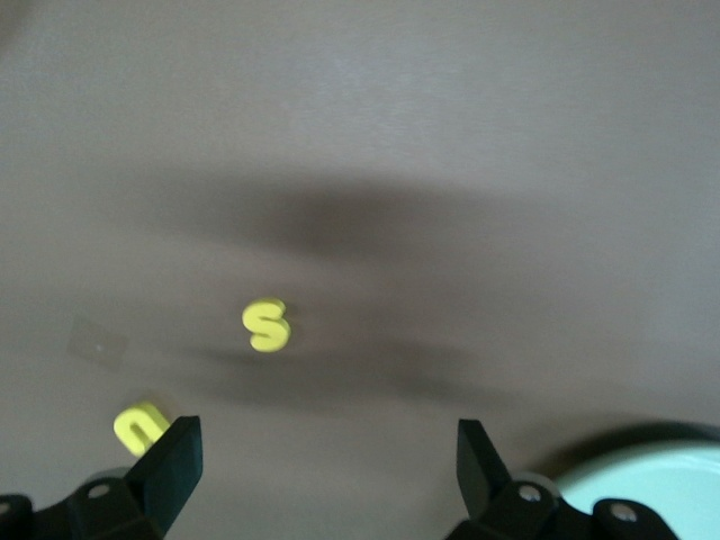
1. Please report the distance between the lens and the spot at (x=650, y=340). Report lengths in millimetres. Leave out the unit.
212
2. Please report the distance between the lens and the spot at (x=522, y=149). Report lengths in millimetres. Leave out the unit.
193
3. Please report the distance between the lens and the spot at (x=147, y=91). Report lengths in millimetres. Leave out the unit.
194
